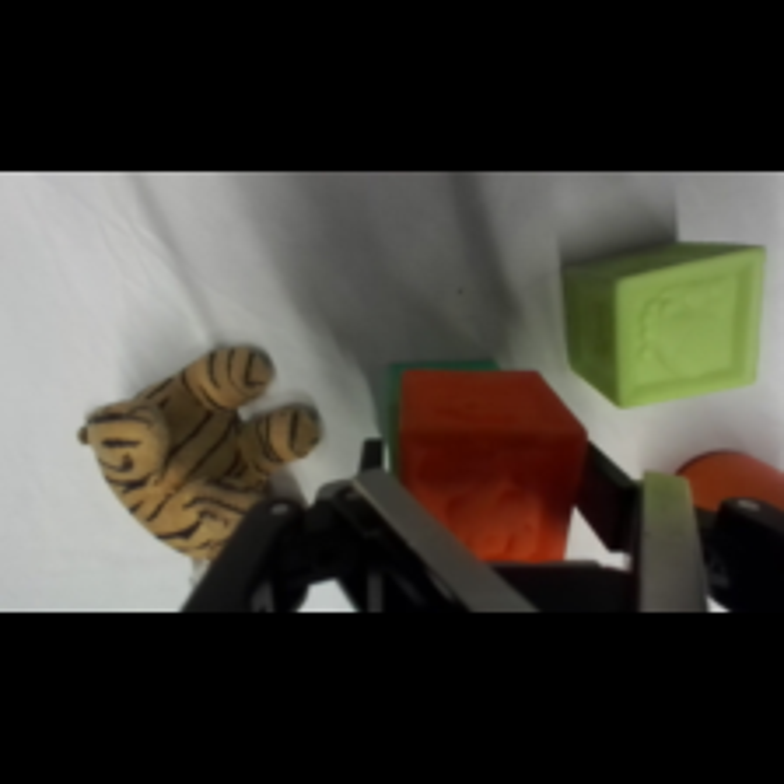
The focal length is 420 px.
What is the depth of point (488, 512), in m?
0.125
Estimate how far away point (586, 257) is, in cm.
20.1
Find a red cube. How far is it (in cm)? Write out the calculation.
Location: (495, 460)
Opposite edges: (400, 467), (582, 467)
Size in the image = 582 - 400 = 182 px
True size ≈ 5.2 cm
Depth = focal length · true size / size in the image = 420 · 5.2 / 182 = 12.0 cm
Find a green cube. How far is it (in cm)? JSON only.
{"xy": [673, 323], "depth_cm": 16.4}
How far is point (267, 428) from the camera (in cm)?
21.2
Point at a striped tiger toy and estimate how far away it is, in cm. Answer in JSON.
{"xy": [180, 460], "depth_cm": 18.5}
